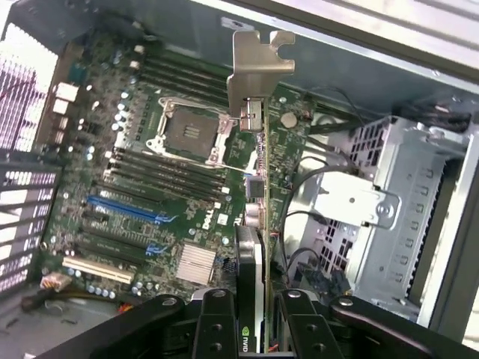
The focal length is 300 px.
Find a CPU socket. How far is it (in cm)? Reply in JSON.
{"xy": [193, 132], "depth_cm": 37.3}
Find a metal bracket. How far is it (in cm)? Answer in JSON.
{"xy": [348, 200], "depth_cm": 30.2}
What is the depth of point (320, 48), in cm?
24.5
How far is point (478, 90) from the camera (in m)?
0.24
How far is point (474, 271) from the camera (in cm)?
23.9
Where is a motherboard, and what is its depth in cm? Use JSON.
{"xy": [159, 162], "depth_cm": 37.2}
